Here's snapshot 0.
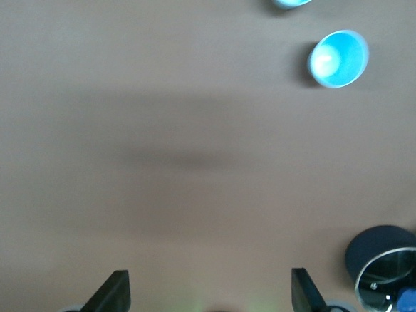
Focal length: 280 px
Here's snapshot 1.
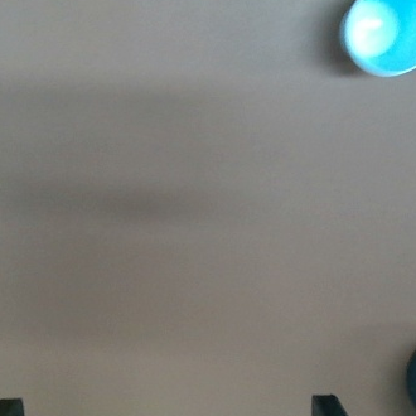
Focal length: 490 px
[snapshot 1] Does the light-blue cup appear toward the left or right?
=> right
